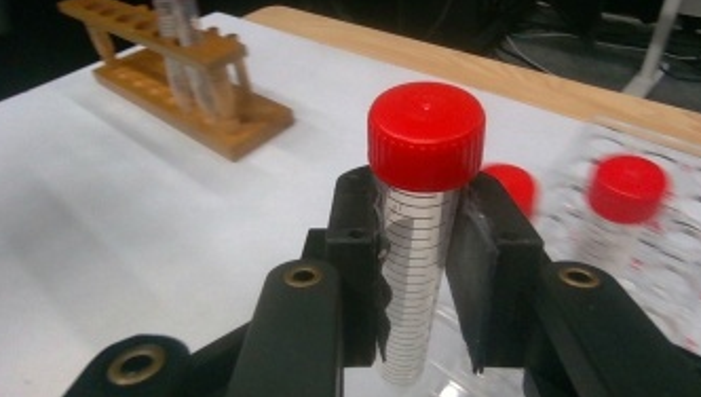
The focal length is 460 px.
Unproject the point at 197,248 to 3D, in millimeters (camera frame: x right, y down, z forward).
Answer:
(-98, 32, 300)

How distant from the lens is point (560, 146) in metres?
0.341

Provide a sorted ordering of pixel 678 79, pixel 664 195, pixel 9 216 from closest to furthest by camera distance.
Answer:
pixel 664 195, pixel 9 216, pixel 678 79

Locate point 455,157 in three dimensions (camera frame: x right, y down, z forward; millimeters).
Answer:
(16, -6, 68)

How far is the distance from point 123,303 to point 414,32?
148.3cm

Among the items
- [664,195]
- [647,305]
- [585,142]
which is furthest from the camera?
[585,142]

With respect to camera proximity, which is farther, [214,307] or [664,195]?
[214,307]

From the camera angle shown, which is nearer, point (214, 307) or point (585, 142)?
point (585, 142)

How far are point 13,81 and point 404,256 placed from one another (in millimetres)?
1157

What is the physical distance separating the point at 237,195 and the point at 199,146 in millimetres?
79

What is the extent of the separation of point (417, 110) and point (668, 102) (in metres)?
1.698

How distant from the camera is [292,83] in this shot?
451 millimetres

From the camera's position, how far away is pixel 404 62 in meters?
0.503

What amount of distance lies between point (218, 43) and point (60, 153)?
0.599 ft

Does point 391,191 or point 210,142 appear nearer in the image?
point 391,191

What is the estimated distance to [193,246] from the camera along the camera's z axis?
0.302 metres

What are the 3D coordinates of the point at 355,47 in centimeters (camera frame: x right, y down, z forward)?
(0.7, -18.1, 54.2)

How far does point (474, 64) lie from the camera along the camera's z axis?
0.487 m

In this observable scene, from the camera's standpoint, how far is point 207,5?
4.366 feet

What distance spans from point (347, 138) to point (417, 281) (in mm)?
292

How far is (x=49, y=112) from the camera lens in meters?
0.452

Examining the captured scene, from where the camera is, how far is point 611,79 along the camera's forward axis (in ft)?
5.082

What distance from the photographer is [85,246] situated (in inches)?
12.28
